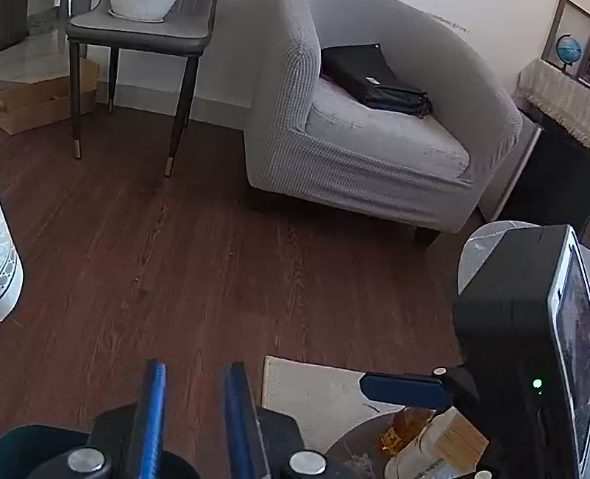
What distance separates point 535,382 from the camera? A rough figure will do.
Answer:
10 centimeters
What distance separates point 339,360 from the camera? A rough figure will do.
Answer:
95 centimeters
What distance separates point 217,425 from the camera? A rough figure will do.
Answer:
74 centimeters
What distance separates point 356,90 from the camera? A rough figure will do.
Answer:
126 centimeters
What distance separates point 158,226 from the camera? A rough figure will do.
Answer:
113 centimeters
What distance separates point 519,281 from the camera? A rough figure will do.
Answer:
11 centimeters
